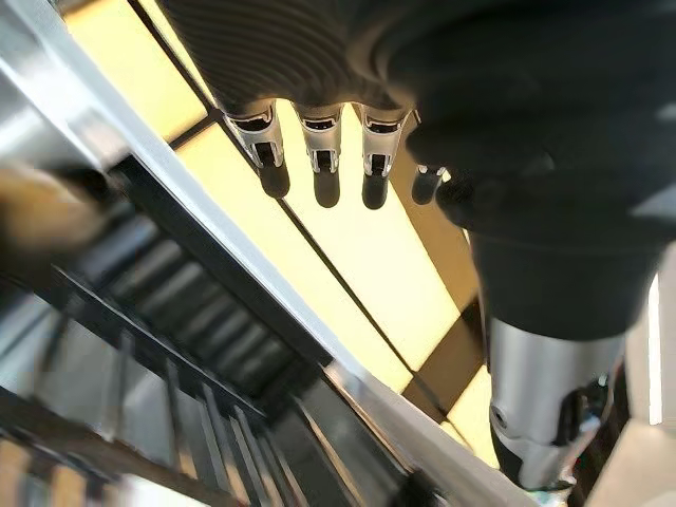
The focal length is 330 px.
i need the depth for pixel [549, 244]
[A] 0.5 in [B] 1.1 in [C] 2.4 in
C
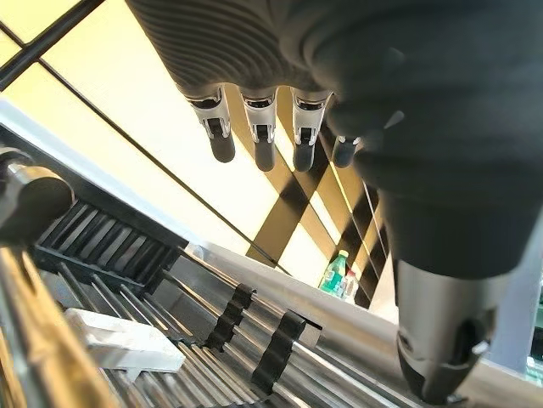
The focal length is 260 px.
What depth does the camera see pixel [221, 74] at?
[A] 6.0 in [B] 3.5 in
B
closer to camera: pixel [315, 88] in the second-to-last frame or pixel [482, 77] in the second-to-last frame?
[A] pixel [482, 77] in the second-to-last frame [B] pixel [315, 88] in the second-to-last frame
A
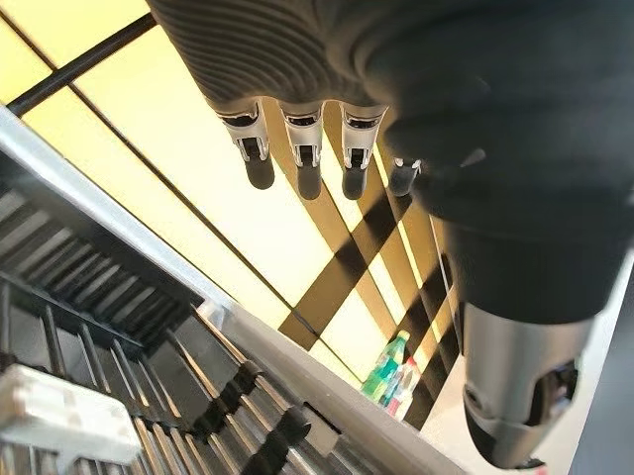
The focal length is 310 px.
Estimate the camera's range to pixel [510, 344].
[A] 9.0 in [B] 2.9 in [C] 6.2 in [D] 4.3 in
B
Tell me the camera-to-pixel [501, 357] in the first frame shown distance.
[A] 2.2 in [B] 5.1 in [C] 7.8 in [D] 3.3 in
D
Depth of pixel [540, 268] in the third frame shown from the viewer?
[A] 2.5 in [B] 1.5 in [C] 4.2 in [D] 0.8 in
A
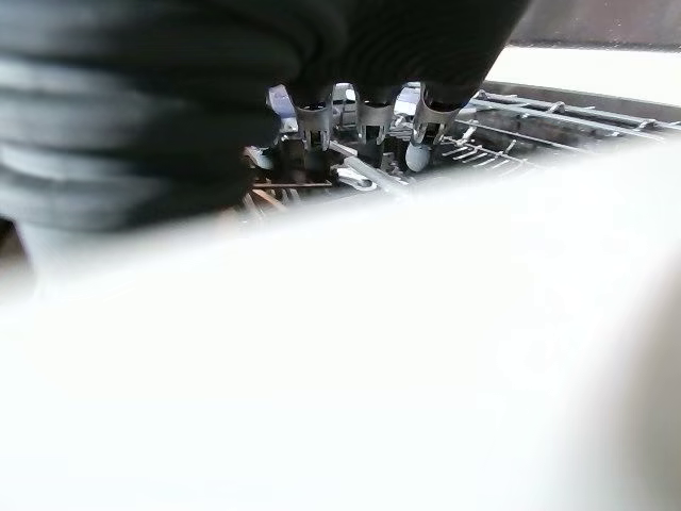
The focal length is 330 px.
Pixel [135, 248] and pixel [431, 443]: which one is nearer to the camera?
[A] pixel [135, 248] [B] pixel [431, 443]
A
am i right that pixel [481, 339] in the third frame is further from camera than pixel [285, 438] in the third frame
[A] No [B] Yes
A
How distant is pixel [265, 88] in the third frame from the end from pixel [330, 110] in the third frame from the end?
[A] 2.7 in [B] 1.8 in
B
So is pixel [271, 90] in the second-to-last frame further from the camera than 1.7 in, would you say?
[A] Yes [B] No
A
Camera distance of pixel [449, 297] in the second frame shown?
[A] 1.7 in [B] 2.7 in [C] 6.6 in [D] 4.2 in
B
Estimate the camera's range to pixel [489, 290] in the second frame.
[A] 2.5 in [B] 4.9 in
A
